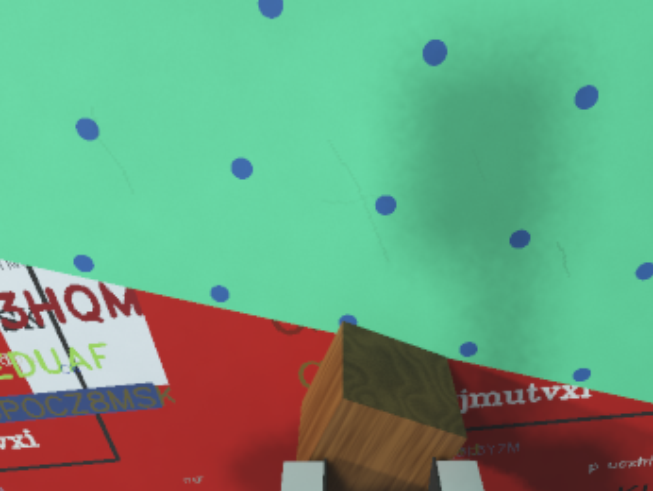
Compare the depth of the spot at pixel 623,278 and the spot at pixel 191,490. Which is farther?
Answer: The spot at pixel 191,490.
Less than 0.1 m from the camera: is that where the spot at pixel 465,40 is? Reply YES or NO.
Answer: NO.
Depth to the cube at 380,420, please.
Answer: Around 0.129 m.
I want to know how far the spot at pixel 419,414 is from the camera.
Answer: Around 0.132 m.
Depth of the spot at pixel 155,229 from the viewer?
Answer: Around 0.146 m.
What distance separates the spot at pixel 272,201 from the camera?
Answer: Around 0.142 m.
Depth of the spot at pixel 106,278 from the viewer?
Answer: Around 0.152 m.
How far do you reckon the spot at pixel 155,229 is from the spot at pixel 419,414?
Answer: Around 0.081 m.
